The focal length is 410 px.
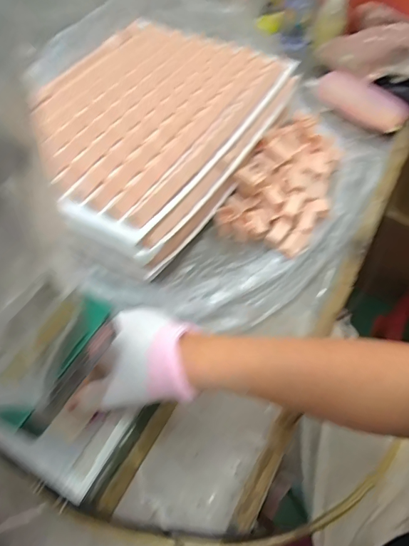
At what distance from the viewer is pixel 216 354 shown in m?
0.335

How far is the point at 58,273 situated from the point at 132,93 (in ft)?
0.960

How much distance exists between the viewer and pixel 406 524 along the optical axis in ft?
1.405

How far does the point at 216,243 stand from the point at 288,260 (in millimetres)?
97

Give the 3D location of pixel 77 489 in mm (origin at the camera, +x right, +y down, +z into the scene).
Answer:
(-108, 184, 349)

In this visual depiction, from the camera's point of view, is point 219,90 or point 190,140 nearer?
point 190,140

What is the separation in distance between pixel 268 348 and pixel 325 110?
0.506 m

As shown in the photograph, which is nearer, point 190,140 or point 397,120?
point 190,140

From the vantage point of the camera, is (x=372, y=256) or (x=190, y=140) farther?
(x=372, y=256)

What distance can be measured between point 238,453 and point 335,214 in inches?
12.80

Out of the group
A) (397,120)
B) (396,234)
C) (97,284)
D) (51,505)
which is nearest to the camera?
(51,505)

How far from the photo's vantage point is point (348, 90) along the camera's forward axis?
2.223ft

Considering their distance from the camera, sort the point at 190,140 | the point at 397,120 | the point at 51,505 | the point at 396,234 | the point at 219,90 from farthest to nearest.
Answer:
the point at 396,234 > the point at 397,120 > the point at 219,90 > the point at 190,140 > the point at 51,505

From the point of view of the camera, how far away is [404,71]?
0.688 metres

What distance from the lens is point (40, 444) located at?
1.188 feet

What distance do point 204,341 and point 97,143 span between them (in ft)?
1.015

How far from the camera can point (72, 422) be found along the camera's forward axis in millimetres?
371

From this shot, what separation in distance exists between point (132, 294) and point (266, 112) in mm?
322

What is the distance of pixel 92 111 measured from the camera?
0.545 m

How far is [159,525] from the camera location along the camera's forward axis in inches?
14.33

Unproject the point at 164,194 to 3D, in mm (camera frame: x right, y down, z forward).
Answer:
(-45, -90, 468)

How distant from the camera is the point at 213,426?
41.4 cm

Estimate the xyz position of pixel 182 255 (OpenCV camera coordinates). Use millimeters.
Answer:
(-29, -23, 538)
